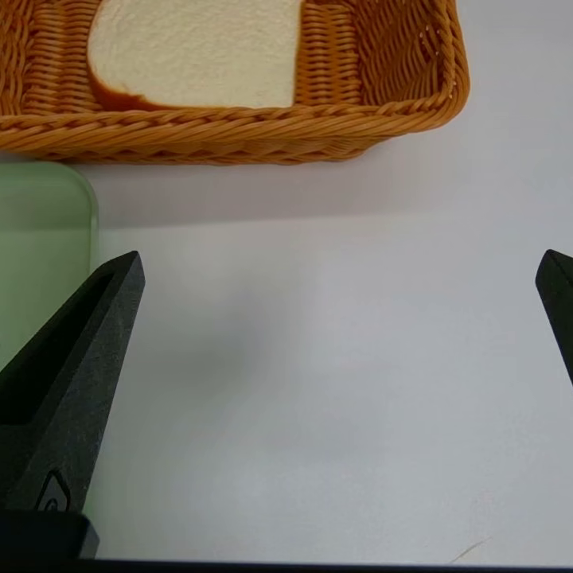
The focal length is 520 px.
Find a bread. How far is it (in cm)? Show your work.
Position in the image: (197, 52)
Edges: (87, 54), (296, 54)
Size in the image = 296 − 87 = 209 px
Actual size ≈ 12.9 cm
Distance = focal length × actual size / size in the image = 520 × 12.9 / 209 = 32.1 cm
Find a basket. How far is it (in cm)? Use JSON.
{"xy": [162, 127], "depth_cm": 24.8}
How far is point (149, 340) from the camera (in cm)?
30.2
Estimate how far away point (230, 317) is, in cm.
31.1
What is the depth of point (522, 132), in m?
0.375
